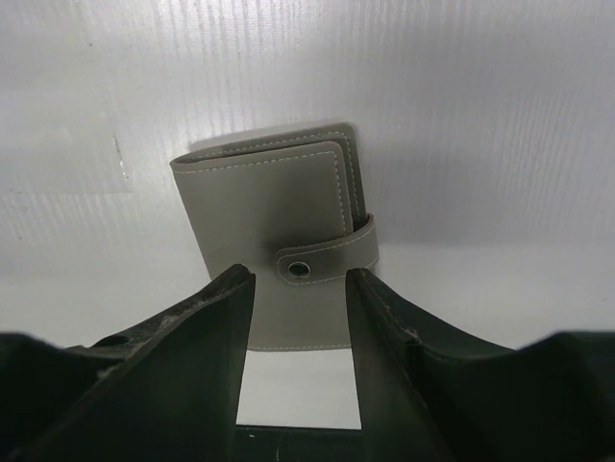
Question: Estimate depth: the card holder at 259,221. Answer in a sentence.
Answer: Seen from the camera, the card holder at 259,221 lies at a depth of 165 mm.

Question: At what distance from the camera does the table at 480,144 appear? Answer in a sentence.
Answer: The table at 480,144 lies at roughly 166 mm from the camera.

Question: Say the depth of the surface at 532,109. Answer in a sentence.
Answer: Measured from the camera, the surface at 532,109 is 159 mm away.

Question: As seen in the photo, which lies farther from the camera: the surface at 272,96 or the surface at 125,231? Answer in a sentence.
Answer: Ranking the surface at 272,96 and the surface at 125,231 by depth, the farther comes out as the surface at 125,231.

